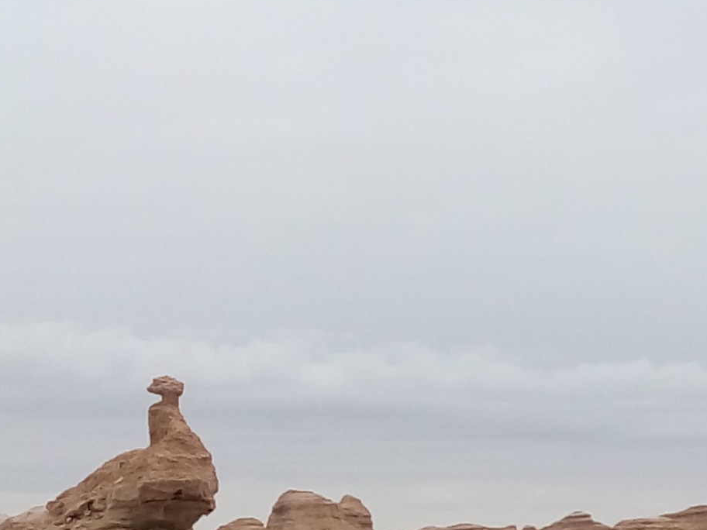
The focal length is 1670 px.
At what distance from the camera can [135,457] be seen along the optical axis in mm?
23871

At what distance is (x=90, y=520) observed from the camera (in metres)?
23.6

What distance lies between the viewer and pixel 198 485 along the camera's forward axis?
23.6 meters

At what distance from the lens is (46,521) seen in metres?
24.2

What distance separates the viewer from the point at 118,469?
24023 mm

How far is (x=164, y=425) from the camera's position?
2397 cm

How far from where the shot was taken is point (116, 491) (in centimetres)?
2361

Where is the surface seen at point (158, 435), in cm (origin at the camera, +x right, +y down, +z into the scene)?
(-278, 245, 2398)

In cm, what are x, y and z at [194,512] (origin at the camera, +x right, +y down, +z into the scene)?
(-226, 354, 2389)

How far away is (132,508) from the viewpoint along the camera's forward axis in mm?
23468

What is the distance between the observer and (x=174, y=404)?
24309 millimetres
